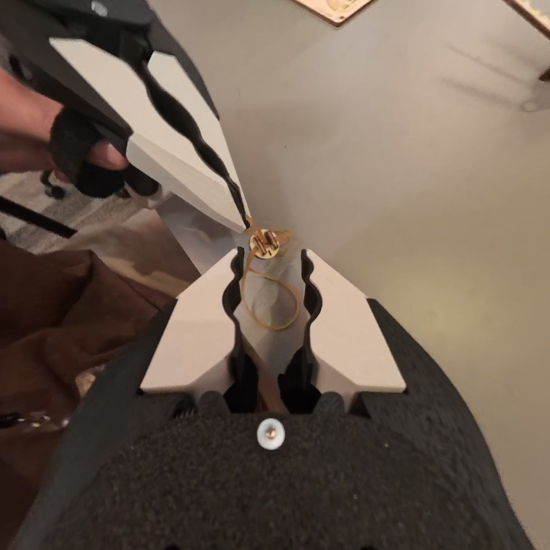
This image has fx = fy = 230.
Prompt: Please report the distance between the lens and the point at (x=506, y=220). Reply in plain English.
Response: Approximately 15.9 cm.

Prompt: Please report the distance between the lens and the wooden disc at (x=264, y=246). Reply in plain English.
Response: Approximately 15.2 cm.

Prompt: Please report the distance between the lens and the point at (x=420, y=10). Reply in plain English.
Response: Approximately 22.6 cm.

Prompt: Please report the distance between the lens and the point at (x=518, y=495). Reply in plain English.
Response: Approximately 12.1 cm.

